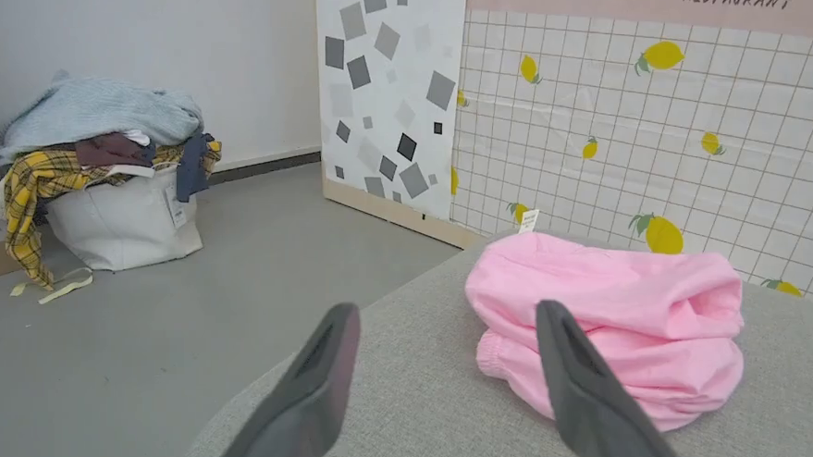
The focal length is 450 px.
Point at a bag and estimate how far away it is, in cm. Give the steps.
Position in the image: (122, 225)
Edge pixels: (62, 241), (196, 206)
Apparent span = sqrt((196 - 62)^2 + (241 - 206)^2) = 138 px
Real span ≈ 35.3 cm
Distance from the camera = focal length * real span / apparent span = 450 * 35.3 / 138 = 115.1 cm
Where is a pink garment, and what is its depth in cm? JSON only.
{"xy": [652, 303], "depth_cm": 28.2}
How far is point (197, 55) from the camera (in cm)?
153.2
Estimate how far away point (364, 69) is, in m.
1.305
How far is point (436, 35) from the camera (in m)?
1.130
